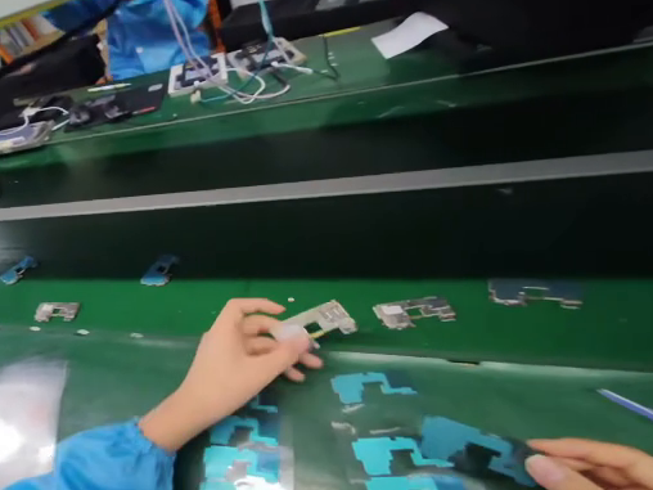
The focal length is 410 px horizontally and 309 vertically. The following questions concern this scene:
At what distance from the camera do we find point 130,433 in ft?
0.95

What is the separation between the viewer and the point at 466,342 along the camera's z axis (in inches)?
17.73

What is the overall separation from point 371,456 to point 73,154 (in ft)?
3.21

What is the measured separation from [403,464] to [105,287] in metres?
0.43

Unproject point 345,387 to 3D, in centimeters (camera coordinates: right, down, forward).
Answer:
(1.6, 17.6, 40.3)

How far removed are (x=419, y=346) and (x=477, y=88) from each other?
0.60 metres

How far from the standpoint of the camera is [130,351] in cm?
42.9

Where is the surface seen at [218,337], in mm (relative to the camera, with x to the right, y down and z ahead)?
(-88, 105, 336)

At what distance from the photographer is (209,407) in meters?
0.30

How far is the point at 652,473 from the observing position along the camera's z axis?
30.7cm

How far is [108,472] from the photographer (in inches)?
10.09

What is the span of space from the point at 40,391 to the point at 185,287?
24.7cm

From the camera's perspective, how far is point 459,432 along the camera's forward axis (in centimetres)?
30.2

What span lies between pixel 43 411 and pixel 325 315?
1.127 ft

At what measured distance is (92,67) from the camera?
1445 mm

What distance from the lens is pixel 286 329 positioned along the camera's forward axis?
368 millimetres

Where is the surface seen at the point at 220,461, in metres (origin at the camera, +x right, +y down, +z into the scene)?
(-0.089, 0.260, 0.346)
